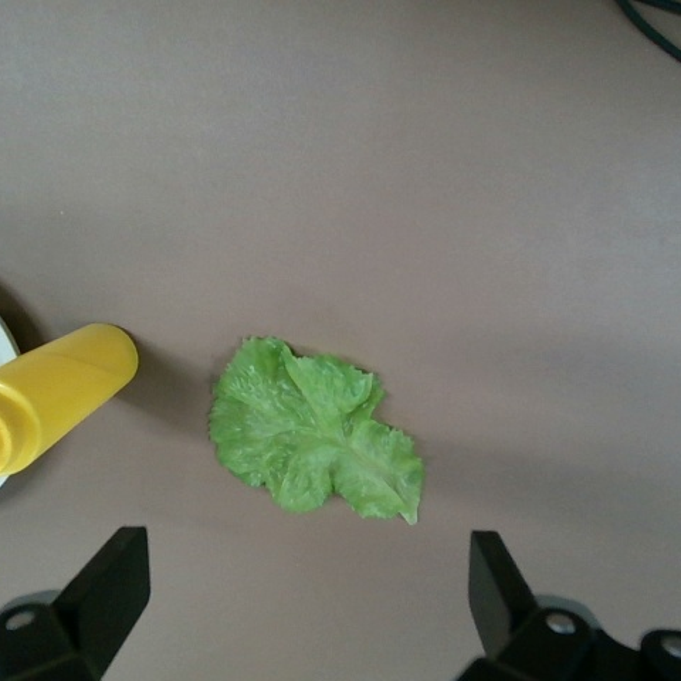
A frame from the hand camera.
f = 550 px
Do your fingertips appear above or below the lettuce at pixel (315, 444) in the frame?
below
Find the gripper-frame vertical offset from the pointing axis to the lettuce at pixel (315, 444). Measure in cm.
down by 3.3 centimetres
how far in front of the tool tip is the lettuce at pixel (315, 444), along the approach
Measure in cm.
20.7 centimetres
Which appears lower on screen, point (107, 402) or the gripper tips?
the gripper tips
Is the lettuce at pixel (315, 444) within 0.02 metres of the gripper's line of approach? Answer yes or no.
no
